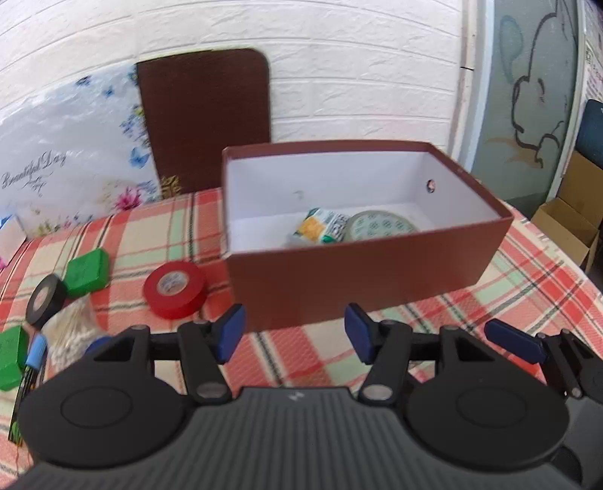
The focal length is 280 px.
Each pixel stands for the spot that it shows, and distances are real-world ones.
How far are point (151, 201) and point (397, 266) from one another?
1.356ft

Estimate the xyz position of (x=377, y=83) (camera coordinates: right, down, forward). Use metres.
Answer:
(0.165, -0.318, 0.477)

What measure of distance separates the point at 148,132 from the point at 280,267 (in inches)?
13.68

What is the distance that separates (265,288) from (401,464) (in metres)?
0.174

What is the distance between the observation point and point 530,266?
301 millimetres

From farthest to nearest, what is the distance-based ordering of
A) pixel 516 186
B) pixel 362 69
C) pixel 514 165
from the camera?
pixel 516 186, pixel 514 165, pixel 362 69

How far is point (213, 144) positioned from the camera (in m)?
0.431

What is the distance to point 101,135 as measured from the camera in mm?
347

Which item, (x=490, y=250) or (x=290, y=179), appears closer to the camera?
(x=490, y=250)

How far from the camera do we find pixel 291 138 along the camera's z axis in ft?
1.625

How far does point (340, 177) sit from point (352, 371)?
243 millimetres

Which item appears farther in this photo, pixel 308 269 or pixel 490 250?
pixel 490 250

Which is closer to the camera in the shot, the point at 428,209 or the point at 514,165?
the point at 428,209

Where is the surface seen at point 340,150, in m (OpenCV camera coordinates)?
(0.059, -0.117, 0.339)

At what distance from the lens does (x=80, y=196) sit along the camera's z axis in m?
0.384

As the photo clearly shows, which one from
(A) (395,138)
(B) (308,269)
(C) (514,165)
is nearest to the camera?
(B) (308,269)

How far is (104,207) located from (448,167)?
0.546 meters

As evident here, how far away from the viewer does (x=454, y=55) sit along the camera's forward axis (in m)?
0.474

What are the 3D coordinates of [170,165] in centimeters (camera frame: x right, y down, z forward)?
(-20.5, -12.9, 42.4)

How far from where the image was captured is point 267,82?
0.400 m

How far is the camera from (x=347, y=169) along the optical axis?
0.356m

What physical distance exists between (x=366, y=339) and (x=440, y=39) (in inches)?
26.55

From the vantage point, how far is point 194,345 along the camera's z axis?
80mm
